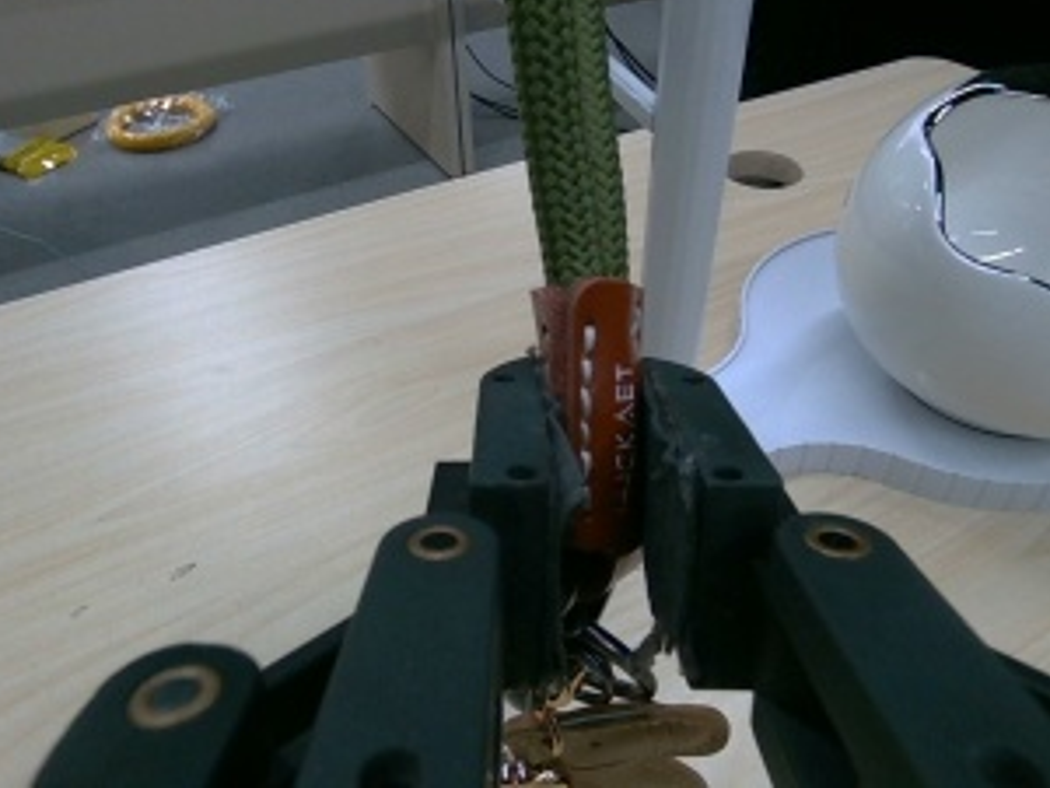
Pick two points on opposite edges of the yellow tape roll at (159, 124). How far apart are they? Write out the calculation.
True size ≈ 28.3 cm
Opposite edges: (106, 134), (216, 112)
Apparent size = √((216 − 106)² + (134 − 112)²) = 112 px
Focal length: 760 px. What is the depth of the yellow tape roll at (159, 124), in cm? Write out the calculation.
Distance = focal length × true size ÷ apparent size = 760 × 28.3 ÷ 112 = 192.0 cm
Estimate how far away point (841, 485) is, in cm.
27.7
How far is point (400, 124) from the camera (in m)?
2.04
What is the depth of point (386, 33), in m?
1.54
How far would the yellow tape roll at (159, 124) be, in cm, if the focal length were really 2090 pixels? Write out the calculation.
Distance = focal length × true size ÷ apparent size = 2090 × 28.3 ÷ 112 = 528.1 cm
